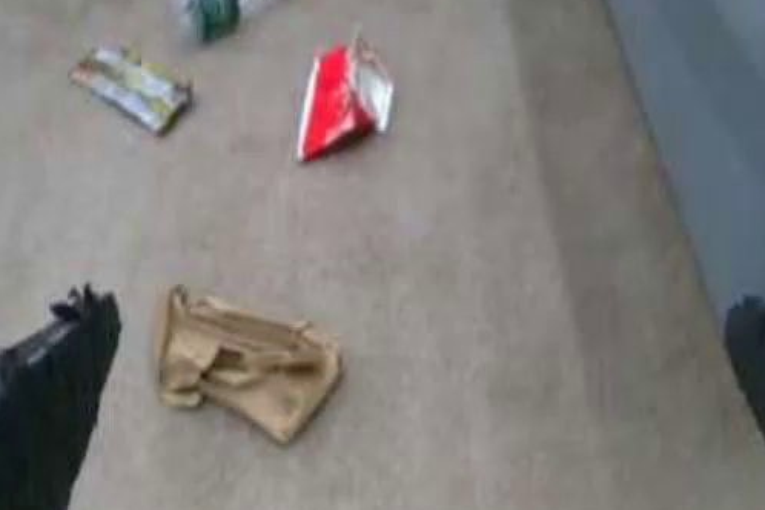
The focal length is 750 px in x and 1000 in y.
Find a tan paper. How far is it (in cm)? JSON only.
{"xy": [272, 372], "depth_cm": 62.0}
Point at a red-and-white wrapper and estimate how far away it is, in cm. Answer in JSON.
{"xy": [349, 88], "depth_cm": 85.0}
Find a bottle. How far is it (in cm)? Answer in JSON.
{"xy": [217, 0], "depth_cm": 97.4}
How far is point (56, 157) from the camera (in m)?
0.88
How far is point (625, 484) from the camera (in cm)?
55.9
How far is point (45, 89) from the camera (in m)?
0.97
